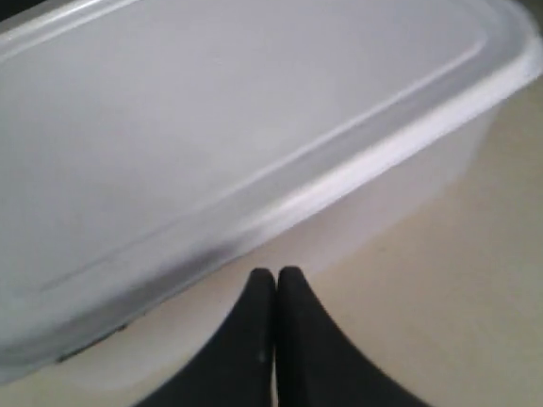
Guess how far the spot at (442, 38) is from the lens. Answer in centimeters.

approximately 14.4 cm

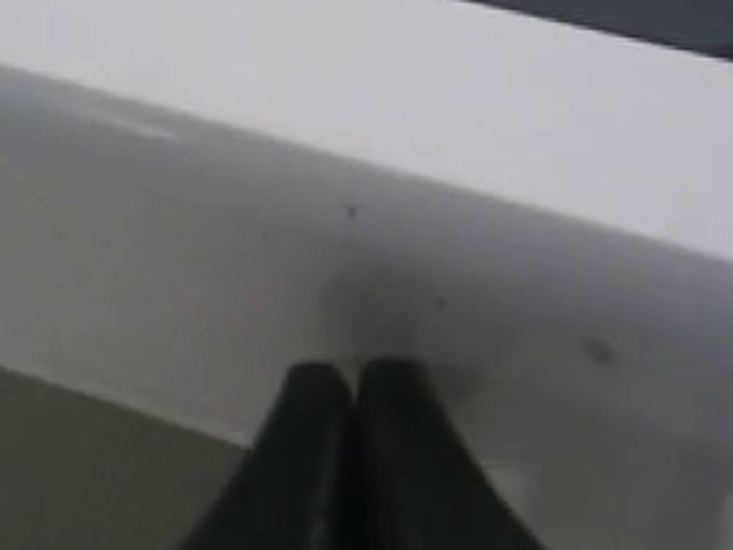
Guess how far the spot at (357, 335) is from the lens. Answer in centimeters.

approximately 11.9 cm

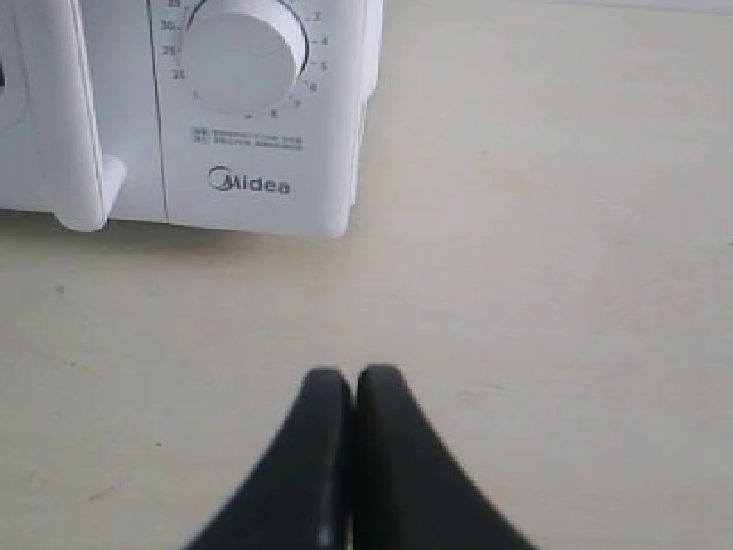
Guess how far the spot at (361, 450) is from the lens. Answer in centimeters.

approximately 9.7 cm

